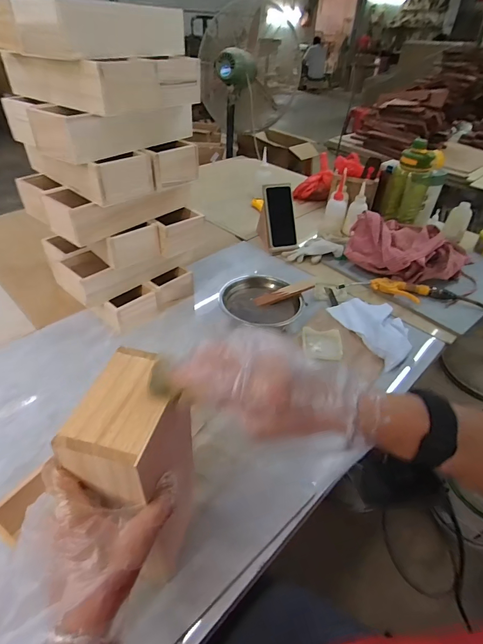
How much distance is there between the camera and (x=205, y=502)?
46.4 centimetres

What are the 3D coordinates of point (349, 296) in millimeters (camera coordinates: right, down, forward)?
(262, -61, 872)

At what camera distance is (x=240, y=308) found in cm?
77.4

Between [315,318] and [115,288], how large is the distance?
42.9 centimetres

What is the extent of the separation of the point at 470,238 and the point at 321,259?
20.31 inches

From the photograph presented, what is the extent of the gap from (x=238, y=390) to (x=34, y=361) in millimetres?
575

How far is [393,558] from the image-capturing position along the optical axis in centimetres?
98.7

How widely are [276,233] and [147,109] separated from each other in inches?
20.59

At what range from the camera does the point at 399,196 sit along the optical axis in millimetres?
1105

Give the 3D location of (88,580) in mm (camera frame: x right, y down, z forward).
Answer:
(-105, 177, 246)

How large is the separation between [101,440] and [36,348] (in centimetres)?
52.9

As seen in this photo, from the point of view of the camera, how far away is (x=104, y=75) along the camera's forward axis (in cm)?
49.1

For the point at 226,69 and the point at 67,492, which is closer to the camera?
the point at 67,492

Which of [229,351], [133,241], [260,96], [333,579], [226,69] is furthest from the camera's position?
[260,96]

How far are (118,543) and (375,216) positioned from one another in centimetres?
93.4

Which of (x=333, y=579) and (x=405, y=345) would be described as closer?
(x=405, y=345)

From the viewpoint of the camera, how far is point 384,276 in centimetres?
93.1

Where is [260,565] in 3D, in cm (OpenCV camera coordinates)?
(2.4, 29.7, 44.1)

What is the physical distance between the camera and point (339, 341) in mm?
722

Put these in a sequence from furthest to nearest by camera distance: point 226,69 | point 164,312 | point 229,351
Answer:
point 226,69 → point 164,312 → point 229,351

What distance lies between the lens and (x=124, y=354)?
1.031 feet

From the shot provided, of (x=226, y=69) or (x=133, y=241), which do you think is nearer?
(x=133, y=241)

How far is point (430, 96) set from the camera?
193.3 cm
